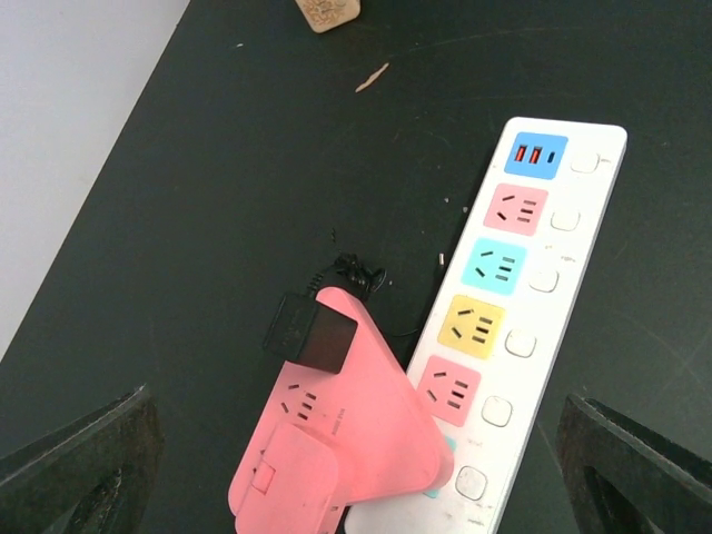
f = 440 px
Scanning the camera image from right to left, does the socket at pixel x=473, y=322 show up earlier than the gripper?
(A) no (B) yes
(B)
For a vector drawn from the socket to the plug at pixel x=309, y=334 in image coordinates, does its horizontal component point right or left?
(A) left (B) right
(A)
